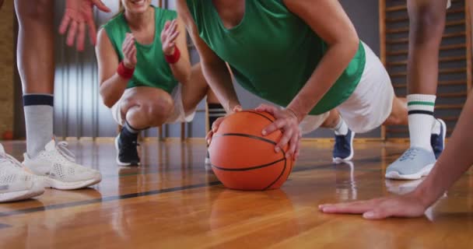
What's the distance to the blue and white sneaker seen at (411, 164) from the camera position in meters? Depth: 2.13 metres.
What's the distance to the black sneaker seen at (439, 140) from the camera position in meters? Depth: 2.46 metres.
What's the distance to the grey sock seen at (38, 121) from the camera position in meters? Depth: 1.96 metres.
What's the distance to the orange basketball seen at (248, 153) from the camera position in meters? Depth: 1.84 metres.
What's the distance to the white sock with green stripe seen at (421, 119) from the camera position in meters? Depth: 2.18 metres.
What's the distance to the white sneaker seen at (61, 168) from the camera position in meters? Depth: 1.99 metres.
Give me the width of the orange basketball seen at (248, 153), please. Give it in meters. 0.24 metres wide.
